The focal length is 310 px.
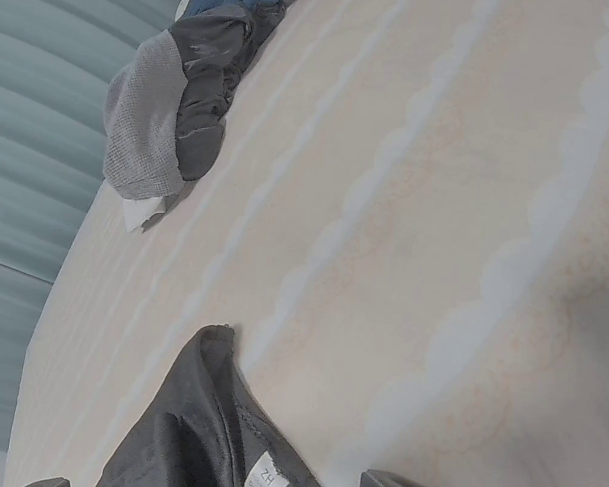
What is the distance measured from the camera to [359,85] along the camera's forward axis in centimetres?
20.1

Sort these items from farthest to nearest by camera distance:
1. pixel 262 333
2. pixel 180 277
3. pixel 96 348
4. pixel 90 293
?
pixel 90 293 > pixel 96 348 > pixel 180 277 > pixel 262 333

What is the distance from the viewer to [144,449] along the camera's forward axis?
0.145 m

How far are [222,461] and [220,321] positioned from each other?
8.3 cm

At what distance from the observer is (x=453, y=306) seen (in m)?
0.105

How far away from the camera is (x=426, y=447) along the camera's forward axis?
0.085 meters

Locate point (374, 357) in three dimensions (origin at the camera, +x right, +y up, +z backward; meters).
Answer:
(0.027, -0.040, -0.112)

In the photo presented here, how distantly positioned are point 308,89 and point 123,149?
0.177 meters

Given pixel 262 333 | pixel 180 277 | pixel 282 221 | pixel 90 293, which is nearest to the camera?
pixel 262 333

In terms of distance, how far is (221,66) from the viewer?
341mm

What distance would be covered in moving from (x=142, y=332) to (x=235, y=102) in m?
0.265

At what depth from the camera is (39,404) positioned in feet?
1.441

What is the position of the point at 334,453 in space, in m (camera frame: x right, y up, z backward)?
(0.015, -0.074, -0.100)

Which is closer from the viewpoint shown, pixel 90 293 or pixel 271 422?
pixel 271 422

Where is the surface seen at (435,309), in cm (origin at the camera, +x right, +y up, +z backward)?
(4.6, -2.1, -10.8)

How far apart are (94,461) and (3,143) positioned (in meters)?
1.491

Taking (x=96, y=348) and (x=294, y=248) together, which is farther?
(x=96, y=348)

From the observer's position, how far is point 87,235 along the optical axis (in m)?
0.762

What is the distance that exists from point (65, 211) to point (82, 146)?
31.7 cm

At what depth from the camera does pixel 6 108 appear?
93.9 centimetres

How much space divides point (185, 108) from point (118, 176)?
4.10 inches

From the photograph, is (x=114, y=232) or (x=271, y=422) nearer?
(x=271, y=422)

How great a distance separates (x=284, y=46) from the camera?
0.324 m
